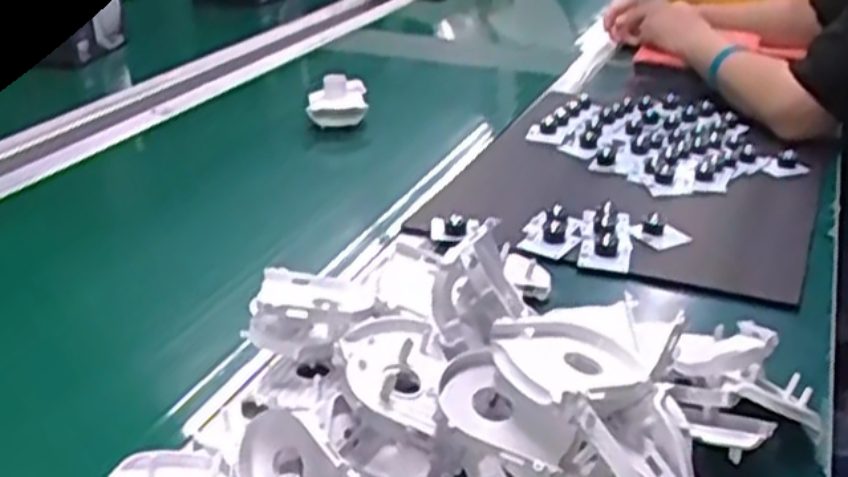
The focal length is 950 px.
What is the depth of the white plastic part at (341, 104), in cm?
114.4
